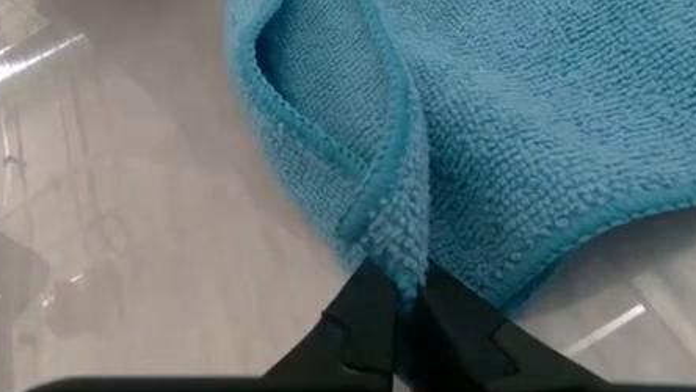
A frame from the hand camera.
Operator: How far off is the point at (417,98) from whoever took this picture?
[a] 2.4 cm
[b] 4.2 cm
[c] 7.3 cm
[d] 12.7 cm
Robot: d
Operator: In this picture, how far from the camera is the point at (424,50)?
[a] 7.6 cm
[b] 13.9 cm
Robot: b
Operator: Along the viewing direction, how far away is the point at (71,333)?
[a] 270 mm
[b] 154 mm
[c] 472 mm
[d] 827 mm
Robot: b
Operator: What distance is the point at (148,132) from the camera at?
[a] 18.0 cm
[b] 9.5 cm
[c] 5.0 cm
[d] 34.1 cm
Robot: a
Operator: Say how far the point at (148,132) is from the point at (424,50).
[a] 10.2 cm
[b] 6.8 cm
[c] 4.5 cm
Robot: a
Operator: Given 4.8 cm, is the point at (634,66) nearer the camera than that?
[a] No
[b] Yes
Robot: a
